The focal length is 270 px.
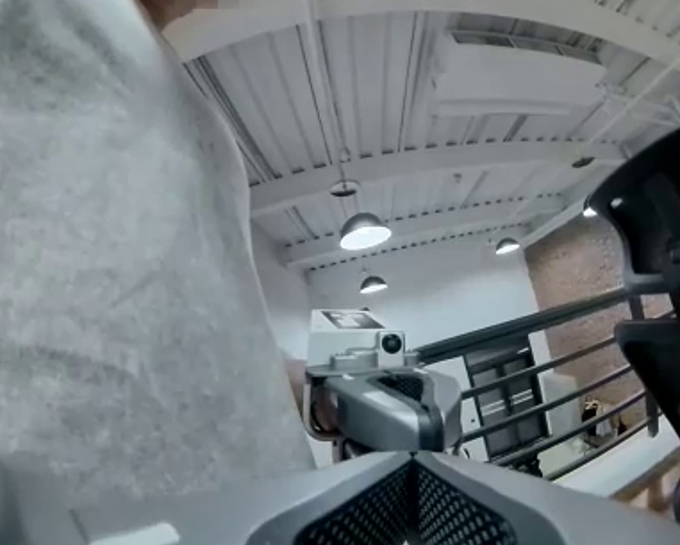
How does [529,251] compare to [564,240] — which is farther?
[529,251]

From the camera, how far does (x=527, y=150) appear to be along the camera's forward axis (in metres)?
2.750

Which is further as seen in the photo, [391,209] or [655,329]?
[391,209]

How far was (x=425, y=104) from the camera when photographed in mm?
2271

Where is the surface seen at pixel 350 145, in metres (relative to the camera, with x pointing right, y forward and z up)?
(0.069, 2.754, 1.296)

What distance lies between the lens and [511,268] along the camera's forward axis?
5562mm

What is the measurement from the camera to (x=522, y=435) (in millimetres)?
5583

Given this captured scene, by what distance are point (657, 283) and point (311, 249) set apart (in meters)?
4.761

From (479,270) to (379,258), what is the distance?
7.675 ft

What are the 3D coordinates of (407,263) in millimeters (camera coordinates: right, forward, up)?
(1501, 5977, 226)

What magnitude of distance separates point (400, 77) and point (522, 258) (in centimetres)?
540.0

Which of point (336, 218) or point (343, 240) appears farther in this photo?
point (336, 218)

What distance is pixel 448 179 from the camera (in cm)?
365.3

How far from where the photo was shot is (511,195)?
4353 mm

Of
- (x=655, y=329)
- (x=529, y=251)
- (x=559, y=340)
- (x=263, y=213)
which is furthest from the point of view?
(x=529, y=251)

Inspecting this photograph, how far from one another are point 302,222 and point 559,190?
4.862 metres

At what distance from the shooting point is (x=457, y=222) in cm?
463.3

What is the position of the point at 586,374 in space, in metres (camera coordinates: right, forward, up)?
(5.209, 3.929, -2.045)

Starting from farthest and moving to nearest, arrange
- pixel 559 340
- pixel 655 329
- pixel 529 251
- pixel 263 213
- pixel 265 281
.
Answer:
1. pixel 529 251
2. pixel 559 340
3. pixel 265 281
4. pixel 263 213
5. pixel 655 329

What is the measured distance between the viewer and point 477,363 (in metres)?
5.977

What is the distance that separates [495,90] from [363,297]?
4787mm

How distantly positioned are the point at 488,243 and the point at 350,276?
3306 mm

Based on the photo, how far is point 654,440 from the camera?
58.9cm
